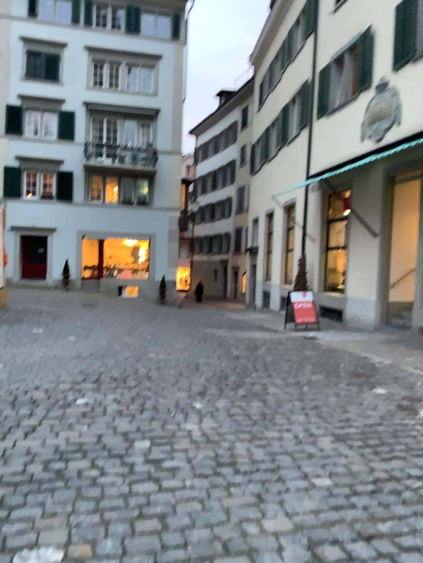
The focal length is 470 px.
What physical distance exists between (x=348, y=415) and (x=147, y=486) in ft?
8.01

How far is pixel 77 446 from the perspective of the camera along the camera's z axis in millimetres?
3334

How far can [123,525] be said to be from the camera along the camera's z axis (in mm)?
2346

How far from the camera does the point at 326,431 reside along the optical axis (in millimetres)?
4039

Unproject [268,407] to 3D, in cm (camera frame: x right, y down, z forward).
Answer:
(59, 133, 472)

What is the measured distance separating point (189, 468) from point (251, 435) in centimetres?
88

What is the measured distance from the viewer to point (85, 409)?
13.8ft

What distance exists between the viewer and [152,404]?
4.48 m

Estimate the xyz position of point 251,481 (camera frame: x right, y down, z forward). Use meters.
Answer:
(0.25, 1.30, 2.93)

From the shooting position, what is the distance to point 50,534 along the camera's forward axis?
223 cm

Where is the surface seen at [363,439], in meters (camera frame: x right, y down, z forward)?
(1.26, 1.36, 3.84)

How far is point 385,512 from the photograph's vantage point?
2631mm

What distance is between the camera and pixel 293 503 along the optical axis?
8.75 feet

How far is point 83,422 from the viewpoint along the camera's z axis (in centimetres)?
385
